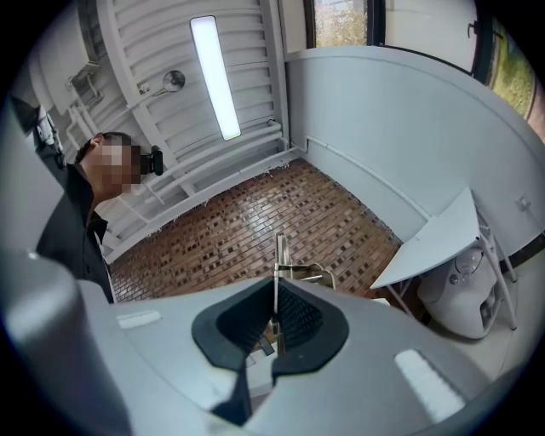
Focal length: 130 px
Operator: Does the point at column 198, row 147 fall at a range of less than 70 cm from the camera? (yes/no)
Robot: no
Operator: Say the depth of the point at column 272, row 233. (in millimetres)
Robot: 1181 mm
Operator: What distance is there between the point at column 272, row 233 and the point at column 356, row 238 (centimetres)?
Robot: 77.8 cm
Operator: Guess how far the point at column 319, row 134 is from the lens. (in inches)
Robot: 51.6 in
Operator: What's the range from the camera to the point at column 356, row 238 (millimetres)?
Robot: 1056 mm
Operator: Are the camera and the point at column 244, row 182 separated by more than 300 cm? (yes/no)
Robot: no
